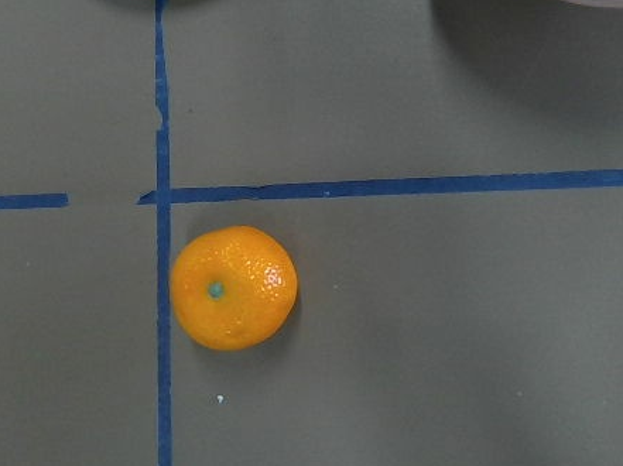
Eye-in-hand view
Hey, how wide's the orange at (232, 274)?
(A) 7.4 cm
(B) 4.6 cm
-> (A)
